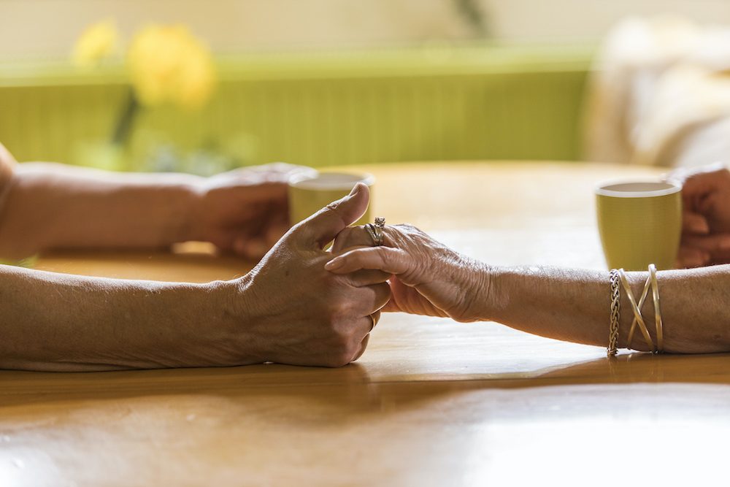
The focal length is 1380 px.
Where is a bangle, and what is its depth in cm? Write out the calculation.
Position in the image: (614, 315)
Edges: (612, 356), (616, 270)
Size in the image = sqrt((616 - 612)**2 + (356 - 270)**2) = 86 px
Physical size ~ 6.6 cm
Depth = focal length * physical size / size in the image = 1380 * 6.6 / 86 = 105.9 cm
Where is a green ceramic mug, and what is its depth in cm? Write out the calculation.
Position in the image: (639, 223)
Edges: (633, 182), (646, 269)
Size in the image = sqrt((646 - 633)**2 + (269 - 182)**2) = 88 px
Physical size ~ 7.7 cm
Depth = focal length * physical size / size in the image = 1380 * 7.7 / 88 = 120.8 cm
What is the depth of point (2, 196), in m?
1.438
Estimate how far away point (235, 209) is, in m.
1.403
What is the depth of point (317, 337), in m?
1.043
